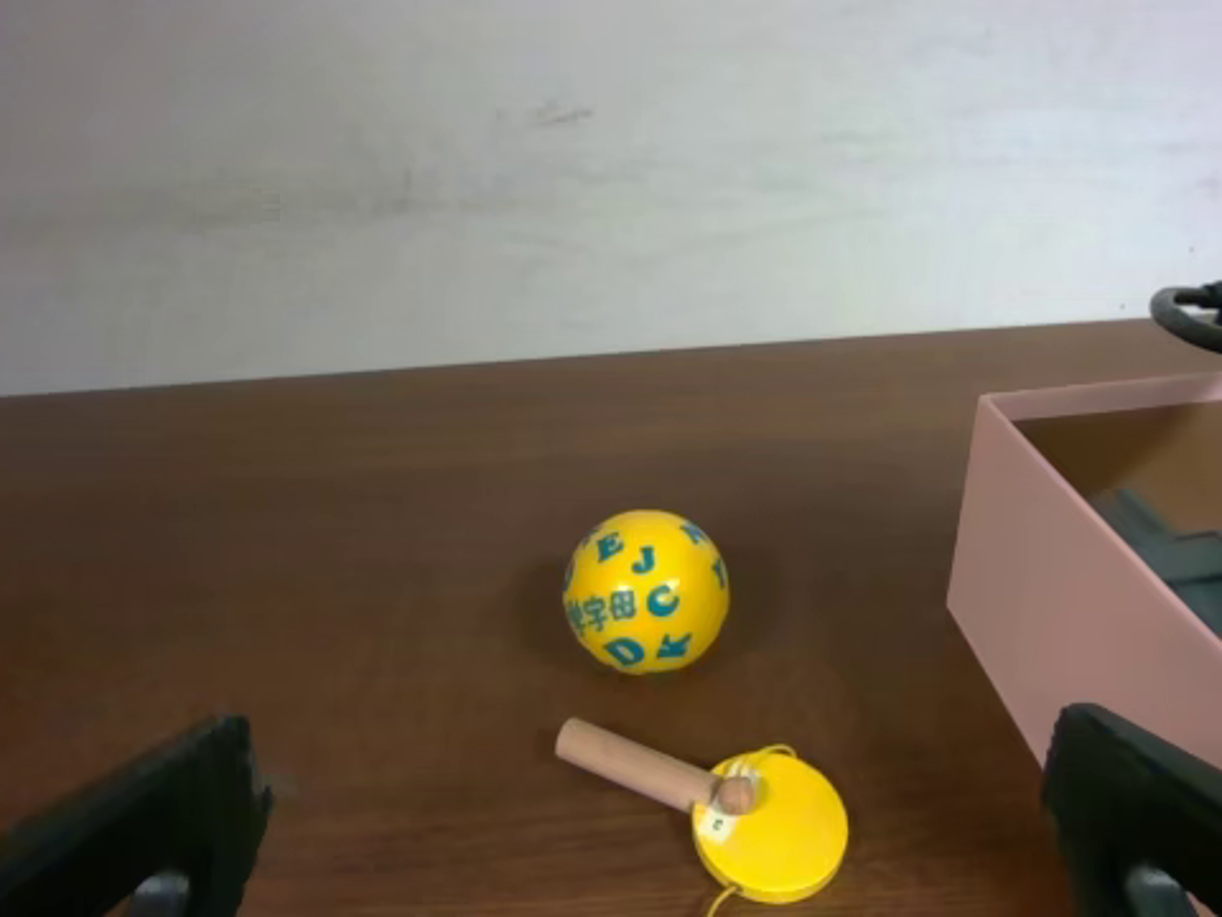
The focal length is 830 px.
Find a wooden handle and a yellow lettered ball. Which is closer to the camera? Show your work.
Wooden handle: pixel (594, 750), depth ≈ 28.7 cm
Yellow lettered ball: pixel (645, 582), depth ≈ 32.0 cm
Comparison: 28.7 < 32.0
Closer to the camera: wooden handle
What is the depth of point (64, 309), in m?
0.582
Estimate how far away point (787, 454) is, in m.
0.484
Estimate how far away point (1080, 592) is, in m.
0.255
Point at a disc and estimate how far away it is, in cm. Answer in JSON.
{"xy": [770, 852], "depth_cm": 25.5}
